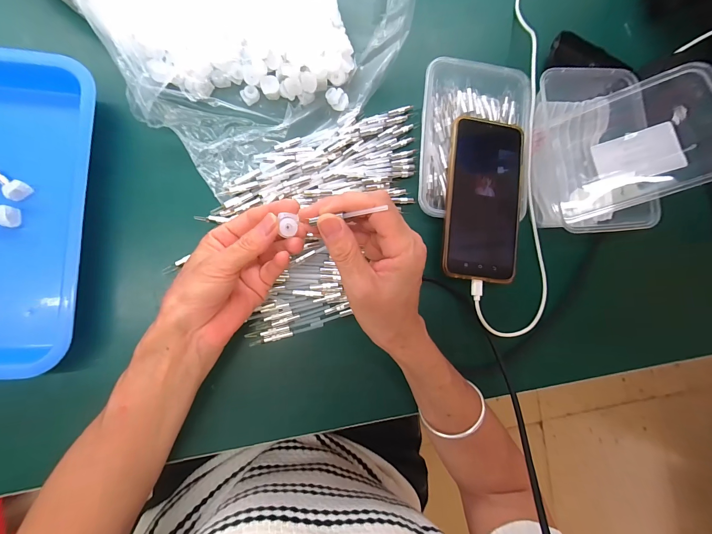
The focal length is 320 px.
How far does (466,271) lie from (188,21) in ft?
1.237

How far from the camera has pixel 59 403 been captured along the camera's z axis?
0.989 feet

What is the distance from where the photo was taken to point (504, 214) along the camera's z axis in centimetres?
32.5

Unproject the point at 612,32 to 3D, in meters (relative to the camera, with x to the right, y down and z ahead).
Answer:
(0.344, -0.314, 0.427)

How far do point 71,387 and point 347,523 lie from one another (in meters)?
0.285

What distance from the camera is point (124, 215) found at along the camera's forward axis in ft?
1.094

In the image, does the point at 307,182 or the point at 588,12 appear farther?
the point at 588,12

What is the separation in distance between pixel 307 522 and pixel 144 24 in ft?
1.569

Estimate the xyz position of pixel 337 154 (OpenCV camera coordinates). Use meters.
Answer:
(-0.020, -0.120, 0.339)

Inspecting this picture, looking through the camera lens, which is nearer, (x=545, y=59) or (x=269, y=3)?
(x=269, y=3)

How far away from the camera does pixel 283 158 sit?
1.078 ft

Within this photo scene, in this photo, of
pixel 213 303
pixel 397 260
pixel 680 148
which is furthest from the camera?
pixel 680 148

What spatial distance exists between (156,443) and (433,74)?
0.430m

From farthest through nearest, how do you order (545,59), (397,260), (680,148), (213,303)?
(545,59)
(680,148)
(213,303)
(397,260)

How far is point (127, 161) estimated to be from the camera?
0.330 m

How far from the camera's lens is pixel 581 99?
14.61 inches

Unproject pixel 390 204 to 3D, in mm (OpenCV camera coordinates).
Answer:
(23, -41, 210)

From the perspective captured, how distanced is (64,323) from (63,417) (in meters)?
0.106

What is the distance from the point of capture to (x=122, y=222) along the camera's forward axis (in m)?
0.332

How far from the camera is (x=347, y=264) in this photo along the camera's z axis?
21.7cm

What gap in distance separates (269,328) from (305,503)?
0.515ft

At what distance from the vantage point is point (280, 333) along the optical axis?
0.319 m

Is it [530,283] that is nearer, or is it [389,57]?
[389,57]
